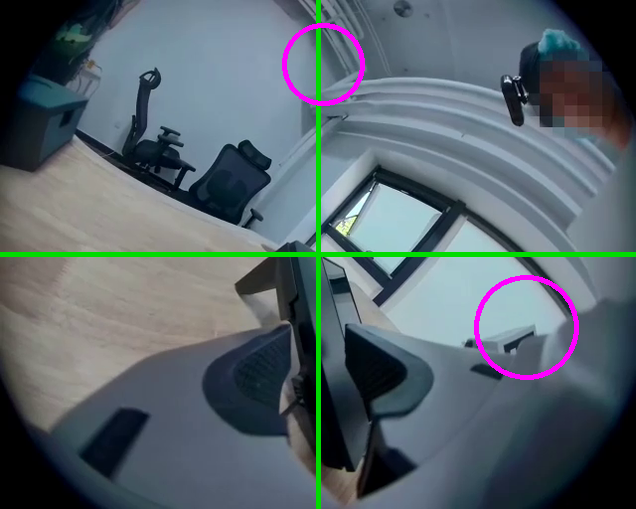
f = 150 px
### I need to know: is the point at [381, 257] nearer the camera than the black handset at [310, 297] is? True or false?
False.

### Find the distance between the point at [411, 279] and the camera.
That's 101.8 centimeters.

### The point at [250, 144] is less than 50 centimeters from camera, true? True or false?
False.

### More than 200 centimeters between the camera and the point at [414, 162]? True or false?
False.

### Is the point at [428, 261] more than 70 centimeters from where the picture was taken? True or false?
True.

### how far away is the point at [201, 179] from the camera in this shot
I'd estimate 91.8 centimeters.

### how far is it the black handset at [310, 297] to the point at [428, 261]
About 120.9 centimeters.

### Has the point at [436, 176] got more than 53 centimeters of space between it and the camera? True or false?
True.

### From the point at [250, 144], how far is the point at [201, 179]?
They're about 54.2 centimeters apart.

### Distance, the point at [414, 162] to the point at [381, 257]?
approx 89.1 centimeters

